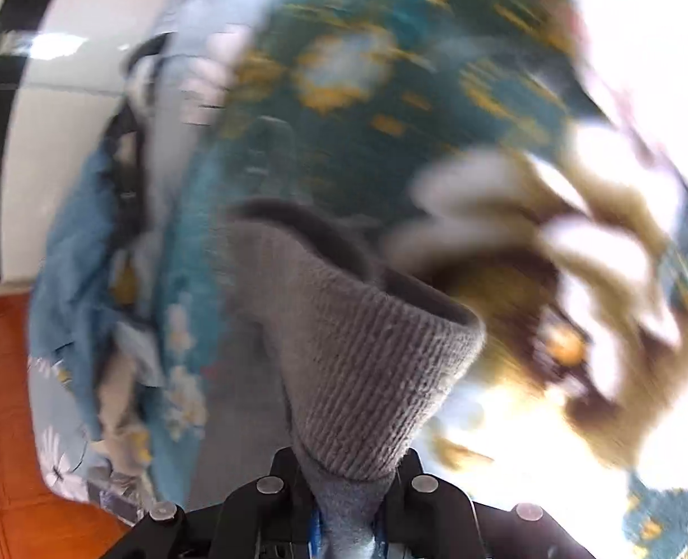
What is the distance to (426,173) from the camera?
14.6cm

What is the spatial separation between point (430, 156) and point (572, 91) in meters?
0.071

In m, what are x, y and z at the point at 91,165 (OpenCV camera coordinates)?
(-0.376, -0.191, 0.401)

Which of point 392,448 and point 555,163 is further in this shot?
point 555,163

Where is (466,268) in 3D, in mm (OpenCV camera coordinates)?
(48, -5, 130)

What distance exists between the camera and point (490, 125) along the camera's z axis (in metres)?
0.124

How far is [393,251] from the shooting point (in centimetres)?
15.7

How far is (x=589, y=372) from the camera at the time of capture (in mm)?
92

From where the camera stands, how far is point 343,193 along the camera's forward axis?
0.182m

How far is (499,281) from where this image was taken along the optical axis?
0.119 m

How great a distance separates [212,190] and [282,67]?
134mm

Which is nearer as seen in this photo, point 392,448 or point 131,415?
point 392,448

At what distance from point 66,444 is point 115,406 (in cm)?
45.4

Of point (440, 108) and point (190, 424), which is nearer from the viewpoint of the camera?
point (440, 108)

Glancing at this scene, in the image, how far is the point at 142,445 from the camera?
493 mm

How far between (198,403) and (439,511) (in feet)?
1.074

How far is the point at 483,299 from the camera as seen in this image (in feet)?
0.407
